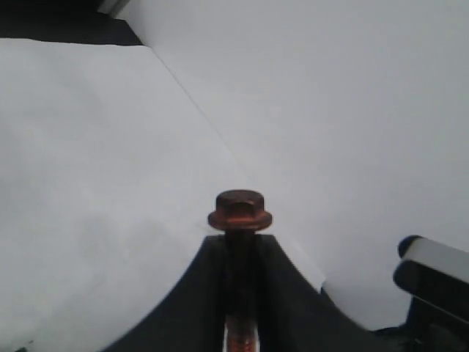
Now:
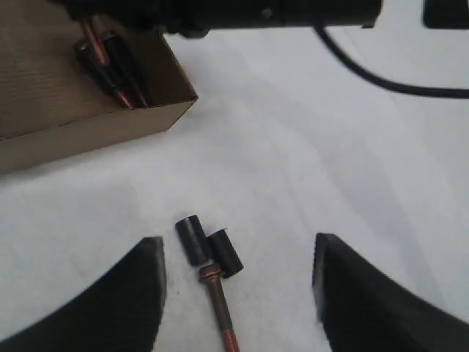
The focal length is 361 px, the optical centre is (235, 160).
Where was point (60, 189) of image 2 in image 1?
out of view
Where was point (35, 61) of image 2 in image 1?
out of view
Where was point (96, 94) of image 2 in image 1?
out of view
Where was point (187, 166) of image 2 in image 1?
out of view
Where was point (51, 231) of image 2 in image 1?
out of view
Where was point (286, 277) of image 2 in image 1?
out of view
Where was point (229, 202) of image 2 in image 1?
[40, 308]
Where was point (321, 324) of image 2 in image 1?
on the gripper
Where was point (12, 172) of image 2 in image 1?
out of view
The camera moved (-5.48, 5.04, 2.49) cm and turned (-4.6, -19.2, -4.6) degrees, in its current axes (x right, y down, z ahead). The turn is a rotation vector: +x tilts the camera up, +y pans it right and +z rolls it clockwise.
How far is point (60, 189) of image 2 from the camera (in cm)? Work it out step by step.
Match in image 1: out of view, so can't triangulate
Depth ≈ 24.2 cm
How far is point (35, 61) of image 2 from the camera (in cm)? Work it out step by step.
Match in image 1: out of view, so can't triangulate
Depth ≈ 27.5 cm
